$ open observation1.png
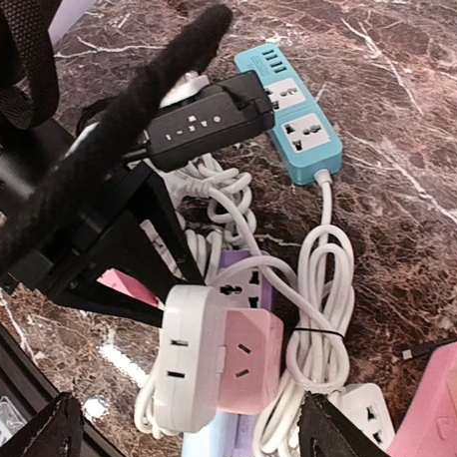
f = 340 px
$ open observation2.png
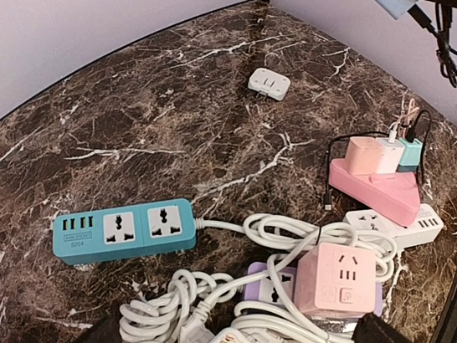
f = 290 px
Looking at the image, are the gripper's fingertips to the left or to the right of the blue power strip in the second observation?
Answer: right
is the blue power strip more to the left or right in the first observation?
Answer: right
